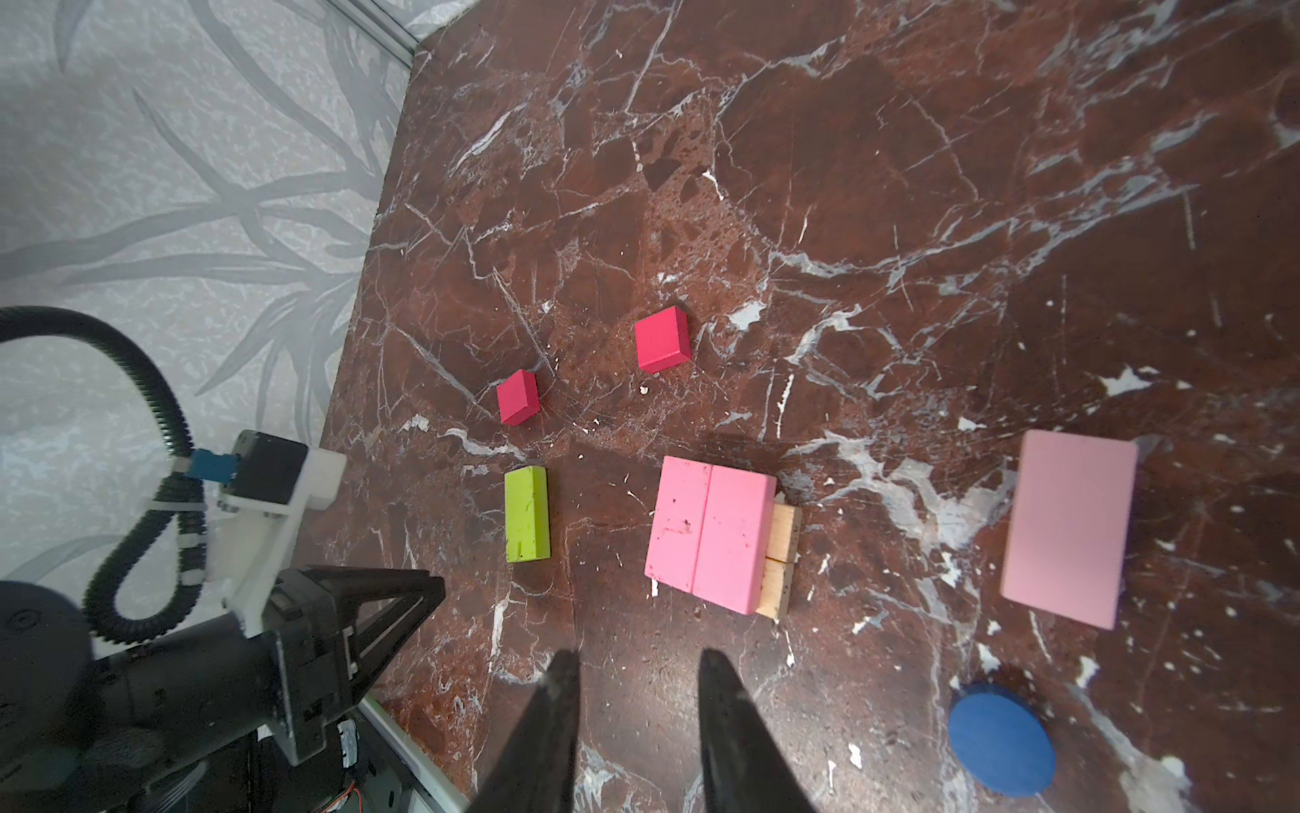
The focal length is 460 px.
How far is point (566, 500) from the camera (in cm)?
32.2
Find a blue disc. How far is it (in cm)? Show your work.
Position in the image: (999, 740)
Edge pixels: (968, 771), (1033, 714)
Size in pixels = sqrt((1033 - 968)^2 + (771 - 714)^2) = 86 px
Actual size ≈ 3.0 cm
Depth = focal length * actual size / size in pixels = 460 * 3.0 / 86 = 16.0 cm
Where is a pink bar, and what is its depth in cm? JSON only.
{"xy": [1063, 563], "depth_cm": 16.1}
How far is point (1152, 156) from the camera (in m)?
0.178
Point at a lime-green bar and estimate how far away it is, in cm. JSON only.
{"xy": [525, 481], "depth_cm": 32.7}
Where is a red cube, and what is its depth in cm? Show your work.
Position in the image: (661, 331)
Edge pixels: (659, 312), (666, 368)
Size in pixels = sqrt((666 - 659)^2 + (368 - 312)^2) = 56 px
Actual size ≈ 3.3 cm
Depth = focal length * actual size / size in pixels = 460 * 3.3 / 56 = 27.1 cm
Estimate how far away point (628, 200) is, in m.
0.339
